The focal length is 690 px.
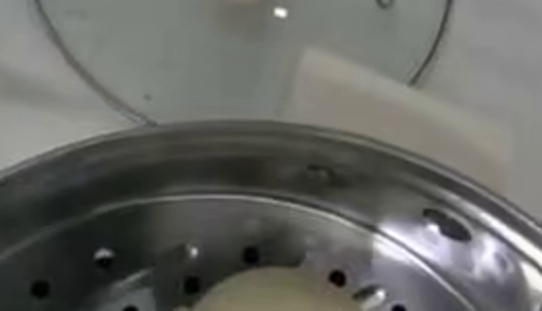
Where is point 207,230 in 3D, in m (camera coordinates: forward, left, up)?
(0.235, 0.022, -0.026)

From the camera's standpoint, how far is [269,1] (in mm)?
454

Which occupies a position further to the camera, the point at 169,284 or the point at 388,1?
the point at 388,1

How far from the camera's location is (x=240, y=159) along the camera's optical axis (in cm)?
24.2

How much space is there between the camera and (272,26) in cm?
45.0

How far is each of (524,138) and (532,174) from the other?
0.97 inches

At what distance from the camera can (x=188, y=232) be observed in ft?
0.755

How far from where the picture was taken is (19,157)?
39.5 centimetres

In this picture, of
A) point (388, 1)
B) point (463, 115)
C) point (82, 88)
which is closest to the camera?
point (463, 115)

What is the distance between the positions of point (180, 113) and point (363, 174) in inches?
7.91

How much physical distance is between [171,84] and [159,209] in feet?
0.690

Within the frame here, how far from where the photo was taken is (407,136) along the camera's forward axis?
24.0 centimetres

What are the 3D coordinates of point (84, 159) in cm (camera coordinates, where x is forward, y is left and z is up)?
(22.4, 6.1, -0.2)

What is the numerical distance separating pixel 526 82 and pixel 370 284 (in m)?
0.282

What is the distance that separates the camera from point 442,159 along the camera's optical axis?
0.237m

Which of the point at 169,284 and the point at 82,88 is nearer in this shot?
the point at 169,284

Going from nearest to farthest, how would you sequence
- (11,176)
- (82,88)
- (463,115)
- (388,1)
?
1. (11,176)
2. (463,115)
3. (82,88)
4. (388,1)

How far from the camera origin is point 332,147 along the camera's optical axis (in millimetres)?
239

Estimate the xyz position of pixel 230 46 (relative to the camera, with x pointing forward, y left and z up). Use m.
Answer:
(0.440, 0.026, 0.067)

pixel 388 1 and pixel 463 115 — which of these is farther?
pixel 388 1

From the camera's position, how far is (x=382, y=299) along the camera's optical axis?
0.842 feet

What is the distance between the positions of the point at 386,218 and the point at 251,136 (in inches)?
2.32

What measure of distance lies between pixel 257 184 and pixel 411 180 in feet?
0.178
